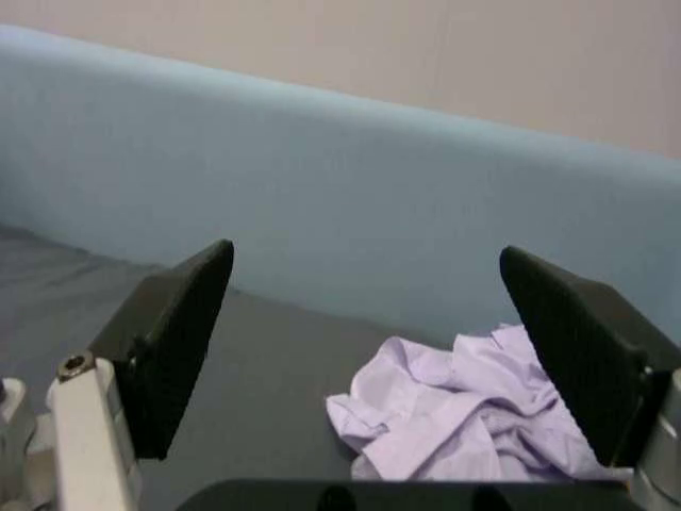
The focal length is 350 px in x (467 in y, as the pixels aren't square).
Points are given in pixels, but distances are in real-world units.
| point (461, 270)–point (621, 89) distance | 38.6 centimetres |
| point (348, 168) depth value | 70.9 centimetres |
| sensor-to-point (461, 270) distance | 74.1 centimetres |
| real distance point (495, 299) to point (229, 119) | 63.4 centimetres |
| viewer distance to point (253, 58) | 73.5 centimetres |
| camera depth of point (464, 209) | 70.4 centimetres |
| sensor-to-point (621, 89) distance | 64.5 centimetres |
